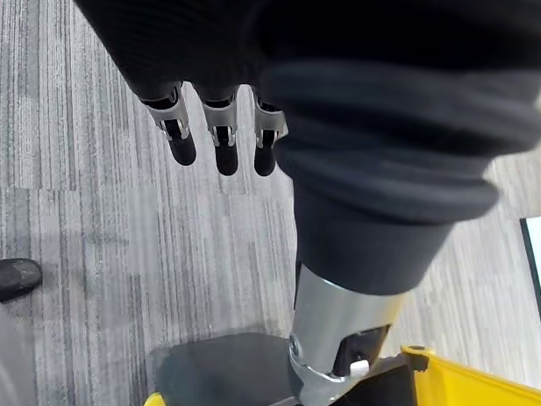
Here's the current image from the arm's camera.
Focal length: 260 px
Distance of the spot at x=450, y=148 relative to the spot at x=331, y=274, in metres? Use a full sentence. The vector from the spot at x=331, y=274 to the spot at x=450, y=148 has a length of 0.053 m.
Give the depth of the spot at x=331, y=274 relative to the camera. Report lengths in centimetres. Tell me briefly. The spot at x=331, y=274 sits 9.2 cm from the camera.
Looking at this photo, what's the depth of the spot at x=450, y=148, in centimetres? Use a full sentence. The distance between the lens and the spot at x=450, y=148 is 6.3 cm.
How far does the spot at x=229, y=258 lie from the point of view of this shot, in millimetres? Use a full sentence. The spot at x=229, y=258 has a depth from the camera of 672 mm.
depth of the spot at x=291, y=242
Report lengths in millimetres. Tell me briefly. The depth of the spot at x=291, y=242 is 778 mm.
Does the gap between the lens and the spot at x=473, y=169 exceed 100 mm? No
